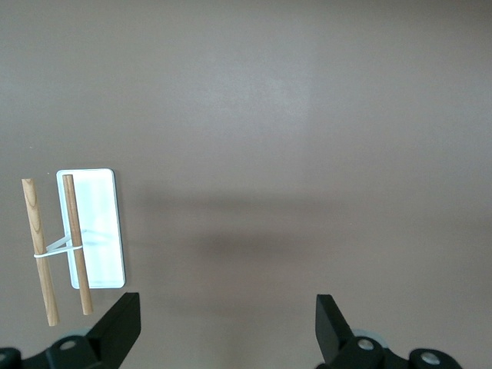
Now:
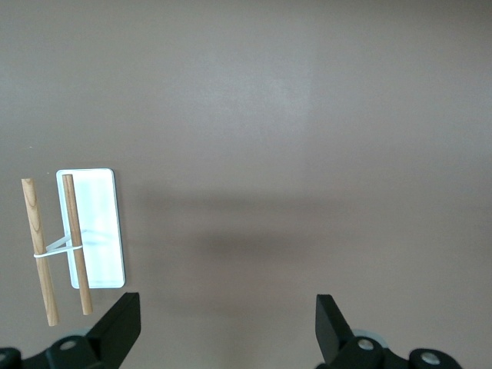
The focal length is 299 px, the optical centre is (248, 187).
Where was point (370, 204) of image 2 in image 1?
[370, 204]
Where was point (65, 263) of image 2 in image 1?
[65, 263]
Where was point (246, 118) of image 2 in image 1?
[246, 118]
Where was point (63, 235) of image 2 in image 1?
[63, 235]
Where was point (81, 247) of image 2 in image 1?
[81, 247]
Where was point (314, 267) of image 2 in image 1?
[313, 267]
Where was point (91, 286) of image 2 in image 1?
[91, 286]
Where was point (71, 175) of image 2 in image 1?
[71, 175]
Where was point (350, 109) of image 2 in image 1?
[349, 109]
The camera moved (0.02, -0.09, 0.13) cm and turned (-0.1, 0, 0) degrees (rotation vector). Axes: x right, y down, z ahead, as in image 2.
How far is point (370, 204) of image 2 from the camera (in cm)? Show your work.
Same point in image 1: (370, 204)
Lens distortion: small
Without the rotation = (370, 204) rotated by (0.1, 0, 0) degrees = (370, 203)
Parallax in y = 203 - 204 = -1 px, too small to triangulate
Depth by eye ≈ 56.9 cm
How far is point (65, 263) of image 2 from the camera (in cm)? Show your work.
Same point in image 1: (65, 263)
Lens distortion: small
Without the rotation = (65, 263) rotated by (0.1, 0, 0) degrees = (65, 262)
Parallax in y = 262 - 263 = -1 px, too small to triangulate
Depth by eye ≈ 59.6 cm
